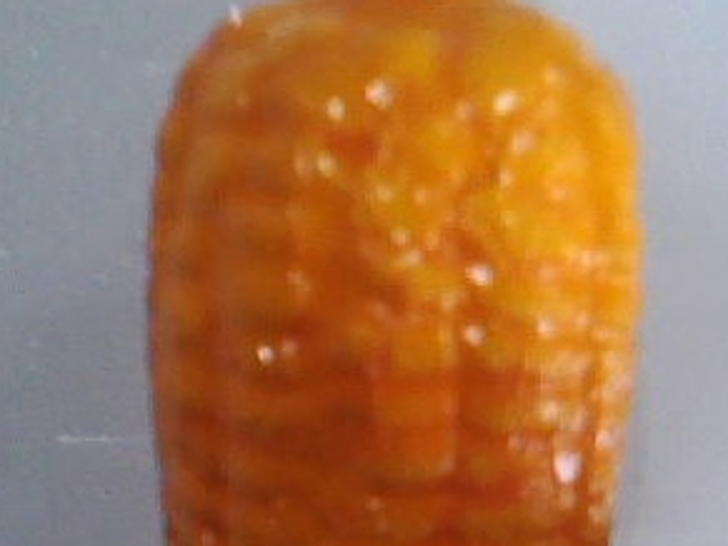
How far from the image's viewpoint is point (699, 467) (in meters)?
0.145

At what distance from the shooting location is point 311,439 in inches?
3.81

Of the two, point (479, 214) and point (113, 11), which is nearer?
point (479, 214)

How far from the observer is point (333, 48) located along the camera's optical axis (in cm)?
9.8

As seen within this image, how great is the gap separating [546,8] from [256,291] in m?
0.059

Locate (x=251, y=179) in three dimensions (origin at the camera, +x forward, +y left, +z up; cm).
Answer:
(9.9, 0.9, 0.7)

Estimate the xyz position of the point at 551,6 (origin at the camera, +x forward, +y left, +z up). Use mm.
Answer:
(138, -21, 30)

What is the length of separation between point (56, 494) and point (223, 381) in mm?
52

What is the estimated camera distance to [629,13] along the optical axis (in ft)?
0.455

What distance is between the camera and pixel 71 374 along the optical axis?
14.1cm

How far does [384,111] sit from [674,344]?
63 millimetres

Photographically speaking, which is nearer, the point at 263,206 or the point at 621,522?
the point at 263,206

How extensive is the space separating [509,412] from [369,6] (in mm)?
35

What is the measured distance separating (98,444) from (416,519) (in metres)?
0.057

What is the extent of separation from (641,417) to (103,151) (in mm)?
69

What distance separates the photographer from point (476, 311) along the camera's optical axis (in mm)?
95

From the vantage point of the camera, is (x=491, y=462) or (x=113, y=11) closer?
(x=491, y=462)

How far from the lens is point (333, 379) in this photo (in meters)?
0.095

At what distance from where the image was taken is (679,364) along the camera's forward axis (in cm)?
14.4

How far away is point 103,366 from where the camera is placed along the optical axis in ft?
0.462

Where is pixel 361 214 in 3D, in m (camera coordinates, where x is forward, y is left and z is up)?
(0.094, 0.000, 0.004)
